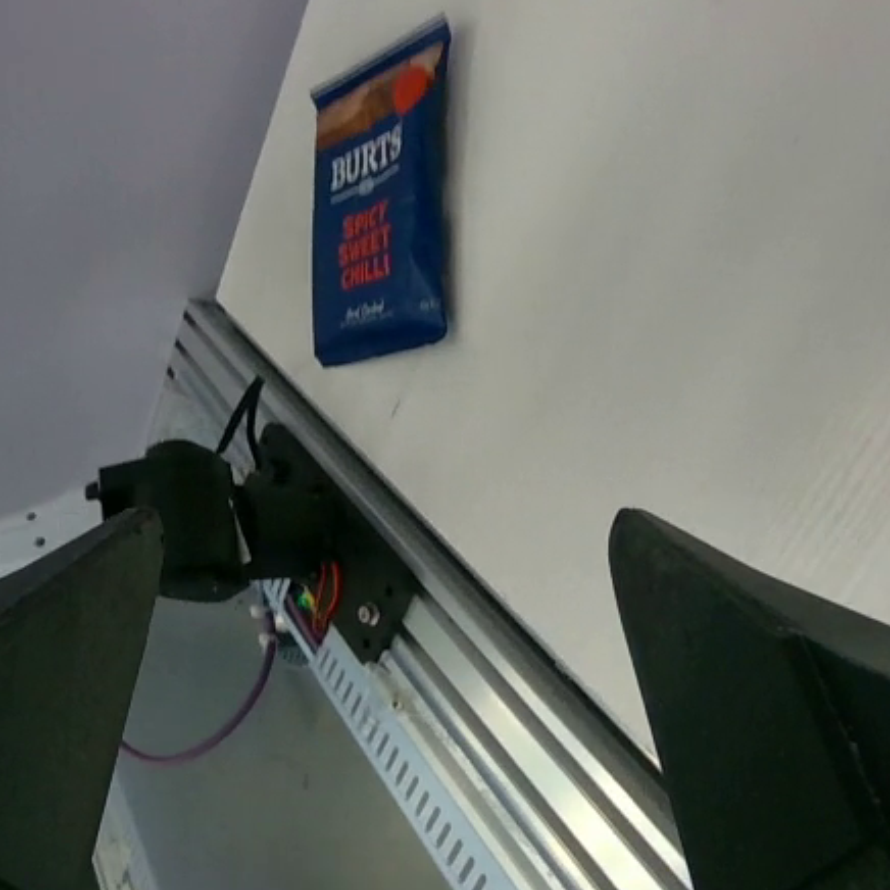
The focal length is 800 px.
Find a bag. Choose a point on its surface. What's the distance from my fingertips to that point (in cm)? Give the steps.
Where the fingertips would meet: at (382, 527), depth ~ 14.9 cm
Bag: at (376, 215), depth ~ 49.1 cm
Forward = object depth - fingertip depth = 49.1 - 14.9 = 34.2 cm
Right of the fingertips ~ -0.8 cm
Down from the fingertips ~ -14.7 cm
Distance = sqrt(forward**2 + right**2 + down**2) = sqrt(34.2**2 + (-0.8)**2 + (-14.7)**2) = 37.2 cm
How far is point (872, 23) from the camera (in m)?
0.297
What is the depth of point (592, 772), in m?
0.368
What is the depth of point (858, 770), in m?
0.071
